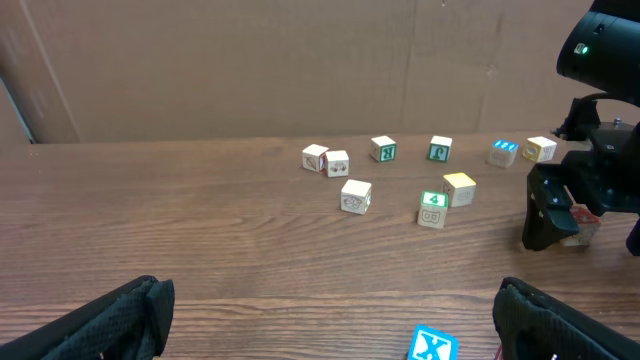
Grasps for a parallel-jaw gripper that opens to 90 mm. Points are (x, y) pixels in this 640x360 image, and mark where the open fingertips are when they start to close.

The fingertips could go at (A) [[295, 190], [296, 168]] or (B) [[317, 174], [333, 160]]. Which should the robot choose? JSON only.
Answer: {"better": "B", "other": "misses"}

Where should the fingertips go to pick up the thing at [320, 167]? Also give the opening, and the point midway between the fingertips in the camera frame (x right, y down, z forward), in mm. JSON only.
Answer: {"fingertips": [[299, 162], [353, 172]], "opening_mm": 88, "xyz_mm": [6, -21, 492]}

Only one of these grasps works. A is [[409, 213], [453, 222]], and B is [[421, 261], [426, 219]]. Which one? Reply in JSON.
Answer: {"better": "A", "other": "finger_hits_object"}

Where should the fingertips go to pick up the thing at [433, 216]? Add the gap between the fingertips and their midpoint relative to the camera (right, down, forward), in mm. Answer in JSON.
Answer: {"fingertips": [[409, 212], [453, 219]], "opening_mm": 51, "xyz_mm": [130, 41, 384]}

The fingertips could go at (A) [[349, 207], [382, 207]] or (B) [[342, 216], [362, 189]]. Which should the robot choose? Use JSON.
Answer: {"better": "B", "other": "finger_hits_object"}

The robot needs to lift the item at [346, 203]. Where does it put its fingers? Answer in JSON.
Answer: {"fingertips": [[336, 198], [376, 208]]}

